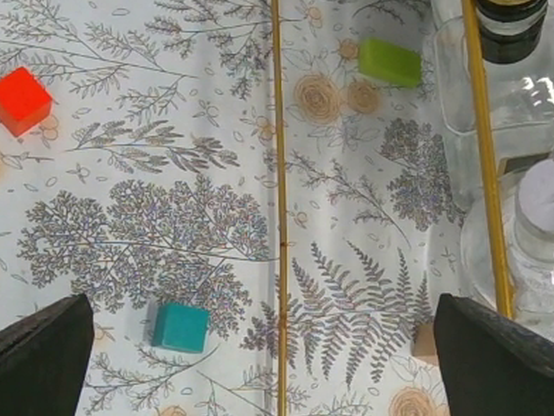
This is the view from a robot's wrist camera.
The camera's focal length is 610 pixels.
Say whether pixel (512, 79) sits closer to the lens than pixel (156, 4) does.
Yes.
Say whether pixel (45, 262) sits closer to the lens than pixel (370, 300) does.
Yes.
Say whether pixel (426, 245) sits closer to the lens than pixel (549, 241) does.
No.
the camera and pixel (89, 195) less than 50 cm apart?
Yes.
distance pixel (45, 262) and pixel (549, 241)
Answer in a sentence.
From pixel (45, 262) to pixel (549, 241) it is 26.4 cm.
